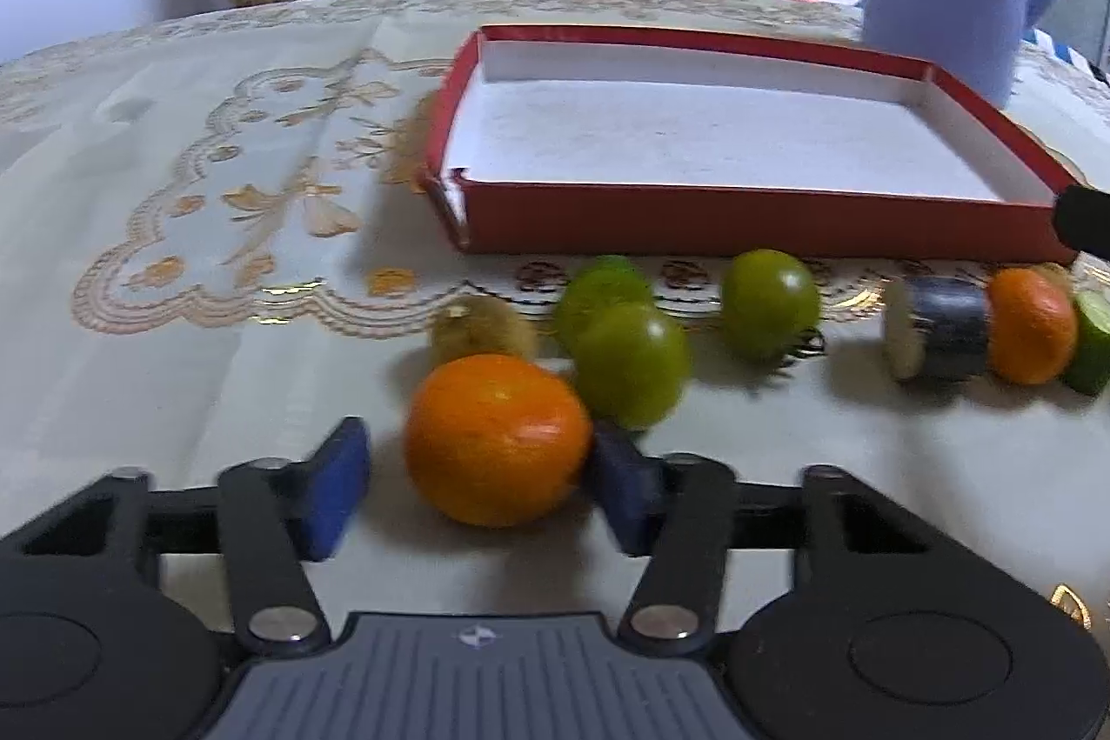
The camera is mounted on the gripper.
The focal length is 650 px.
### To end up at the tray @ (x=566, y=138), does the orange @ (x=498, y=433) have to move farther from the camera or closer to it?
Farther.

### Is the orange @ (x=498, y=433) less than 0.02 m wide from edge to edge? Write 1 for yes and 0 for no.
0

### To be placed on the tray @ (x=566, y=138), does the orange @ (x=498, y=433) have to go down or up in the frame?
Up.

